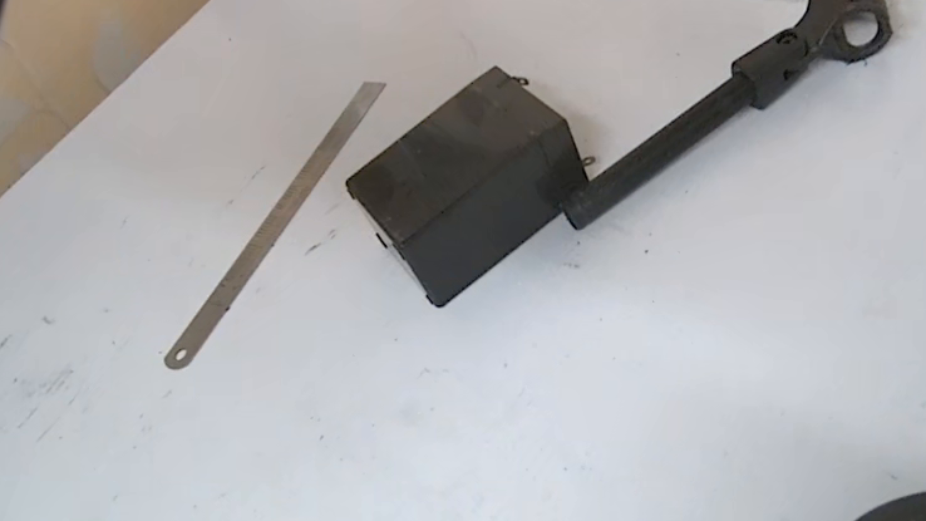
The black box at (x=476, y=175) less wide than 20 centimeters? Yes
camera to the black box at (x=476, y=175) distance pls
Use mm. 402 millimeters
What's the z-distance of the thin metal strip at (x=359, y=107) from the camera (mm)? 554 millimeters
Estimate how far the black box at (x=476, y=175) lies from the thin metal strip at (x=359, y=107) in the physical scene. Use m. 0.188 meters
